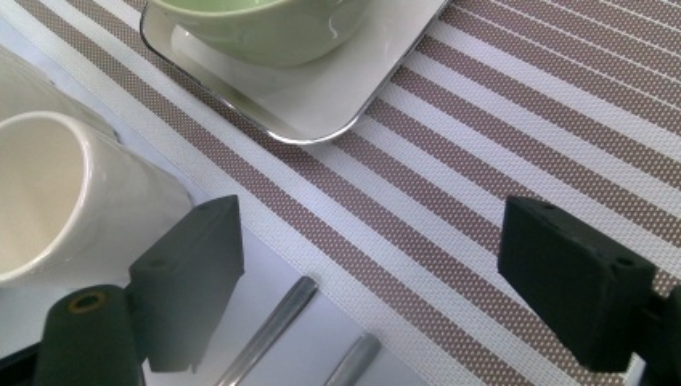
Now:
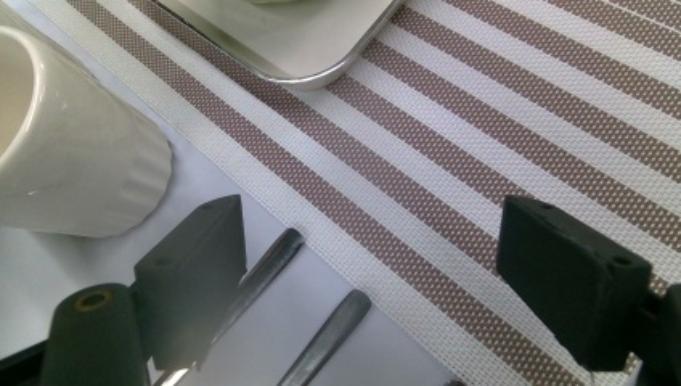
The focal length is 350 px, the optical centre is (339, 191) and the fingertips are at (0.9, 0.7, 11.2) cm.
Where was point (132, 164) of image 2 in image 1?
[159, 222]
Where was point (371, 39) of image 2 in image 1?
[373, 99]
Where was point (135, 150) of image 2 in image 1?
[162, 208]
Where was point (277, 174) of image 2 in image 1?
[290, 224]
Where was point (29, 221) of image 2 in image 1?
[68, 280]
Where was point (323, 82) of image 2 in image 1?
[331, 140]
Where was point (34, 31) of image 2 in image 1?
[63, 95]
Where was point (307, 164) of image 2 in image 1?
[318, 215]
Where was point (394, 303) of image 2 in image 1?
[401, 343]
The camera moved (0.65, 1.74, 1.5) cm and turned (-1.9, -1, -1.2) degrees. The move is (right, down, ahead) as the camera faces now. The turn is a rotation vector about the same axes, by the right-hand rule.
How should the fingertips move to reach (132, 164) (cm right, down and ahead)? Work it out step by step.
In image 1: (159, 222)
Lens distortion: small
With the camera's turn undone = (159, 222) rotated by (1.9, 1, 1.2) degrees = (167, 206)
Shift in y = 206 - 164 = 42 px
Pixels from centre = 206 - 191 = 15 px
Depth = (focal length * move down - pixels from centre * move ahead) / shift = (350 * 1.74 - 15 * 1.5) / 42 = (609 - 22.5) / 42 = 586.5 / 42 = 14.0 cm
Right of the camera = (x - centre x) * depth / focal length = (132 - 339) * 14.0 / 350 = -8.3 cm
Down from the camera = (y - centre y) * depth / focal length = (164 - 191) * 14.0 / 350 = -1.1 cm
From the fingertips = (right, down, depth) - fingertips = (-8.3, -1.1, 14.0) - (0.9, 0.7, 11.2) = (-9.2, -1.8, 2.8) cm
Is that point where the fingertips would close? no
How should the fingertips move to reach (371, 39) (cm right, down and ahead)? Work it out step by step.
In image 1: (373, 99)
Lens distortion: small
With the camera's turn undone = (373, 99) rotated by (1.9, 1, 1.2) degrees = (382, 87)
Shift in y = 87 - 39 = 48 px
Pixels from centre = 87 - 191 = -104 px
Depth = (focal length * move down - pixels from centre * move ahead) / shift = (350 * 1.74 - (-104) * 1.5) / 48 = (609 - (-156)) / 48 = 765 / 48 = 15.9 cm
Right of the camera = (x - centre x) * depth / focal length = (371 - 339) * 15.9 / 350 = 1.5 cm
Down from the camera = (y - centre y) * depth / focal length = (39 - 191) * 15.9 / 350 = -6.9 cm
From the fingertips = (right, down, depth) - fingertips = (1.5, -6.9, 15.9) - (0.9, 0.7, 11.2) = (0.6, -7.6, 4.7) cm
Is that point where the fingertips would close? no
